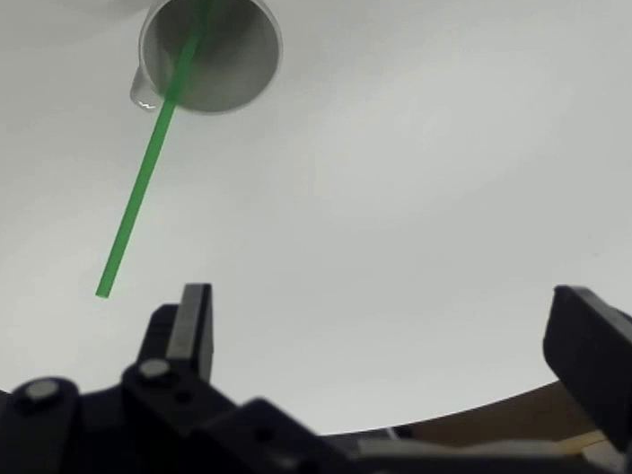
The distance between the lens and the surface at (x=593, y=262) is 74 centimeters.
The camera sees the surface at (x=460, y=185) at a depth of 63 centimeters.
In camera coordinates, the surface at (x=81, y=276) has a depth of 63 centimeters.
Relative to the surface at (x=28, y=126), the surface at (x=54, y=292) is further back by 14 centimeters.
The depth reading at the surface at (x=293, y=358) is 79 centimeters.
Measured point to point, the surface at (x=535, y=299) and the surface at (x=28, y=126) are 60 centimeters apart.
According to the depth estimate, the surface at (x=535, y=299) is 78 centimeters from the camera.
